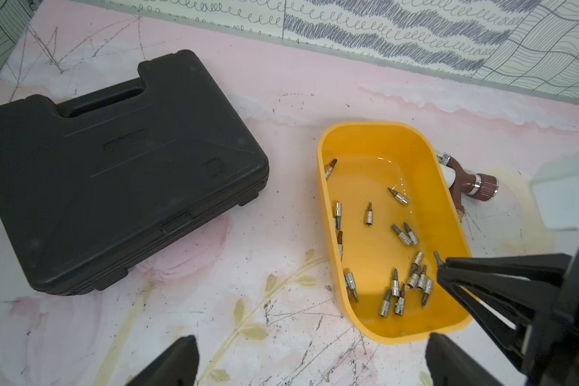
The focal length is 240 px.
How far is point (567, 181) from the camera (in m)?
0.112
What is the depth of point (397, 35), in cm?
45.4
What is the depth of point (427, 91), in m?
0.465
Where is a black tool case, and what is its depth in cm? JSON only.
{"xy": [110, 169], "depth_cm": 23.6}
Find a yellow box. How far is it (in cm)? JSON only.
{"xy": [385, 154], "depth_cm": 37.1}
